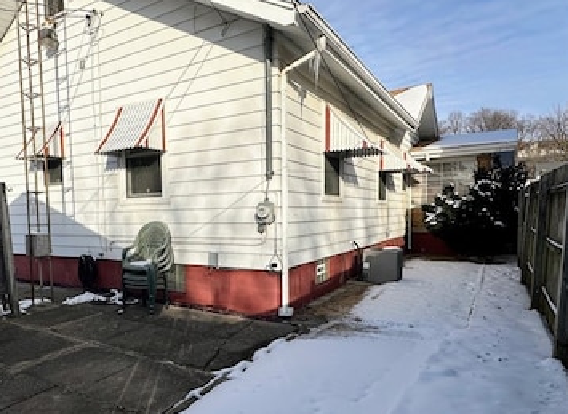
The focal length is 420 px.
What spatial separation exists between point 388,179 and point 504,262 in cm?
372

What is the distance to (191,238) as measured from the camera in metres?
6.42

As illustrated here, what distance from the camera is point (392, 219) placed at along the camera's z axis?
42.5 feet

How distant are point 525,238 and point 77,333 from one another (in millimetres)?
8973

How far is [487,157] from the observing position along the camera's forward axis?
1456 cm

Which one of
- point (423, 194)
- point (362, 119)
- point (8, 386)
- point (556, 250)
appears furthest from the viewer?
point (423, 194)

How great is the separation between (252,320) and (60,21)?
6660 mm

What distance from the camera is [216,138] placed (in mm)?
6276

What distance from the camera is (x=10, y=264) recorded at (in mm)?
5790

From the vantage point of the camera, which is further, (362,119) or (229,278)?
(362,119)

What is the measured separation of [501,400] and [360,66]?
5636 mm

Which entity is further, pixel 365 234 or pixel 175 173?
pixel 365 234

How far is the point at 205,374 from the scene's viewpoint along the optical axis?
392cm

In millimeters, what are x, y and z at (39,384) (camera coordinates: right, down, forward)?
(-2321, 1682, 3464)

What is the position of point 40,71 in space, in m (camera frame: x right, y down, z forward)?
(-4.61, -2.57, 7.67)

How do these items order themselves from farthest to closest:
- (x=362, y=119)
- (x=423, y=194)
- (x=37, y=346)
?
(x=423, y=194) > (x=362, y=119) > (x=37, y=346)

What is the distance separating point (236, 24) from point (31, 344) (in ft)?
16.5

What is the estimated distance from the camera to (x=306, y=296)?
22.3ft

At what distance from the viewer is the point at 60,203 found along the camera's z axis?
7897 mm

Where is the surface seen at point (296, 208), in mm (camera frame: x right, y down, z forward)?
(141, 57, 6407)

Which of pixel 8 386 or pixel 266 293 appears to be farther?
pixel 266 293

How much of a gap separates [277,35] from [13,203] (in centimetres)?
663

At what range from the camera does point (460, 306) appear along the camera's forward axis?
273 inches
